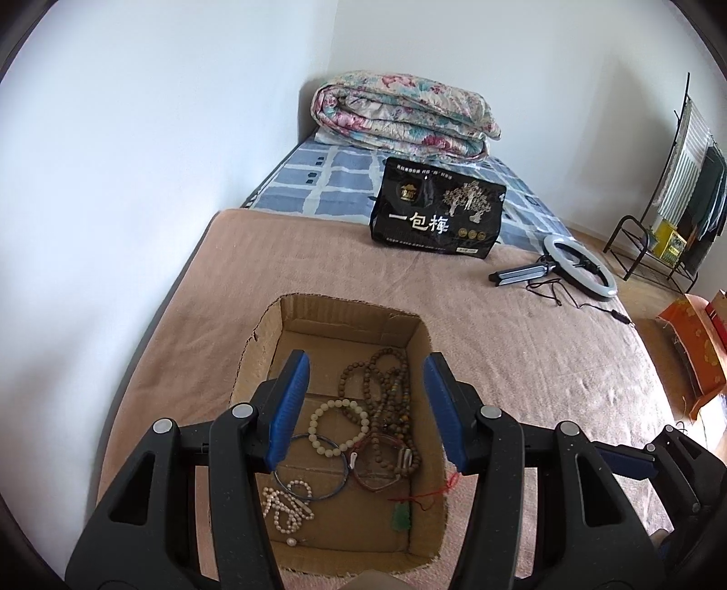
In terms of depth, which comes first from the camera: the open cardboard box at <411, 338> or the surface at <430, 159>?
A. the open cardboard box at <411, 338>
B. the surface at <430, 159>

A.

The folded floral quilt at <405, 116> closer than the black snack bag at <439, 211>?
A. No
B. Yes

A.

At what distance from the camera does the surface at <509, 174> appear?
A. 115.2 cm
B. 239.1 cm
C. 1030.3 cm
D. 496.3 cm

A.

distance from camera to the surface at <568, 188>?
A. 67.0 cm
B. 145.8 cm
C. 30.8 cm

B.

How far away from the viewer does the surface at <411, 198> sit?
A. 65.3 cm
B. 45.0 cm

B.

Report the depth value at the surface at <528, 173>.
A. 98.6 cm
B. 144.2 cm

B.

